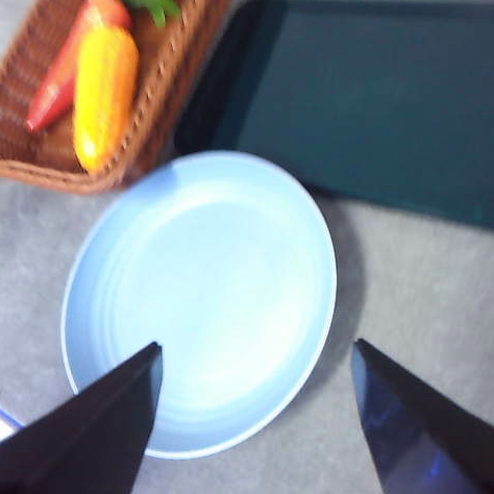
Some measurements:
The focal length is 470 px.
Q: Where would the corn land, bottom or top, once the image is given a quarter-turn clockwise?
(A) bottom
(B) top
A: B
Q: As the wrist camera sees it, which direction, left or right, takes the gripper away from contact with the corn?
(A) right
(B) left
A: A
